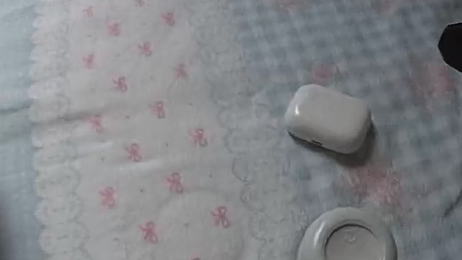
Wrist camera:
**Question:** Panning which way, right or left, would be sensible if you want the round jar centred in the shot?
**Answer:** right

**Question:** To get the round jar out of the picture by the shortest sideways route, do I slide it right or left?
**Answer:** right

